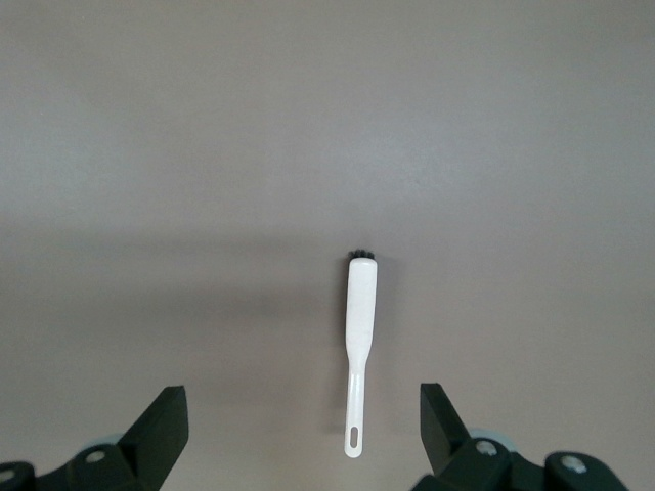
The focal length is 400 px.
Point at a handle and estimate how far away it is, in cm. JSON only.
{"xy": [355, 378], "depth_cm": 55.4}
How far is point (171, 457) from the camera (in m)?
0.18
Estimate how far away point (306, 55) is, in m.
0.55
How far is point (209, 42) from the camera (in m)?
0.55
